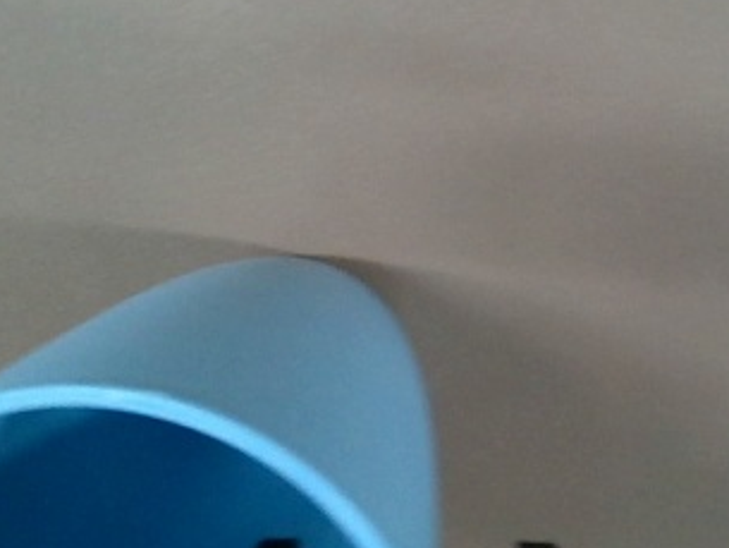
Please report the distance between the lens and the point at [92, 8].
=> 19.8 centimeters
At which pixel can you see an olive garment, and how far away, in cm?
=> can't see any olive garment
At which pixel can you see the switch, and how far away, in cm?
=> not in view
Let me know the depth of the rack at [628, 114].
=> can't see any rack
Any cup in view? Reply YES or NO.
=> YES
